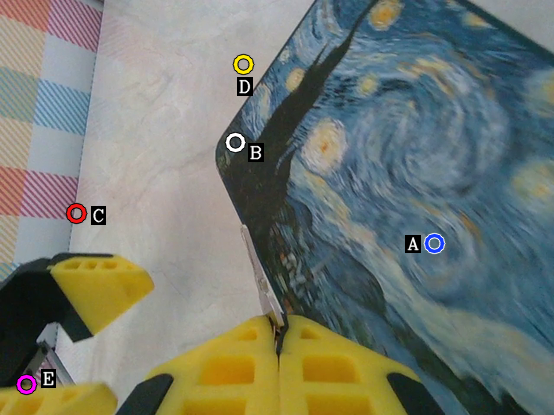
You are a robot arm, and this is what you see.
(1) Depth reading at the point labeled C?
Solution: 629 mm
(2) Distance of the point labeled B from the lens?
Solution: 187 mm
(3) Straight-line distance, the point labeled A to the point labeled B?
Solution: 117 mm
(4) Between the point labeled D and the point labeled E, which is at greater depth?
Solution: the point labeled D
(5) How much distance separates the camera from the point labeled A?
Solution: 108 mm
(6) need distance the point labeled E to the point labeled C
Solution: 483 mm
